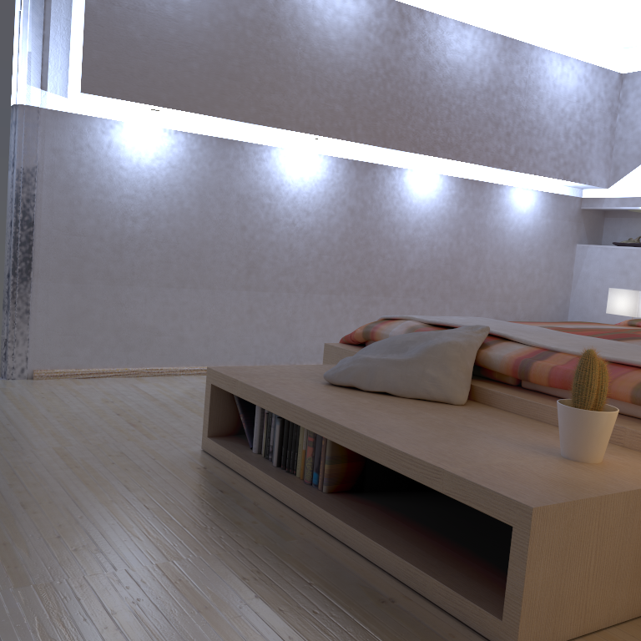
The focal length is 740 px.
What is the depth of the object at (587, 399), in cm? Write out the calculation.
Edges: (600, 357), (567, 458)
True size ≈ 26.1 cm
Apparent size = √((600 - 567)² + (458 - 357)²) = 106 px
Depth = focal length × true size / apparent size = 740 × 26.1 / 106 = 182.2 cm
